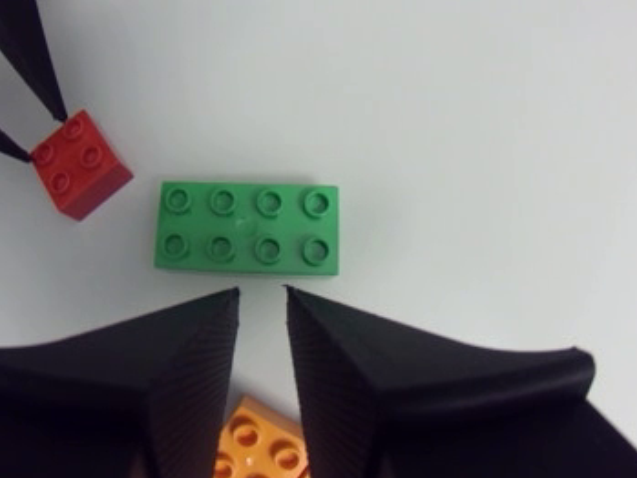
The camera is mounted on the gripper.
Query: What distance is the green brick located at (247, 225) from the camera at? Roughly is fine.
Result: 6 inches.
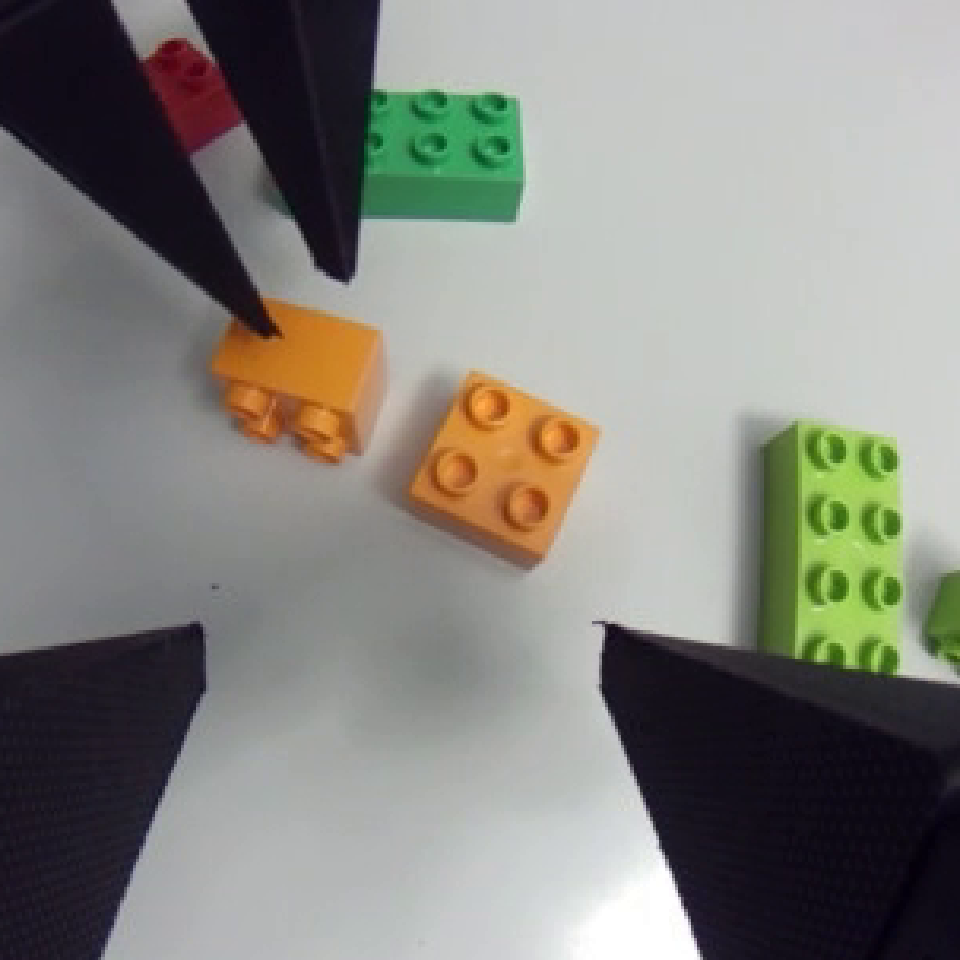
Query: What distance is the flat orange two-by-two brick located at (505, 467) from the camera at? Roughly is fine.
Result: 6 inches.
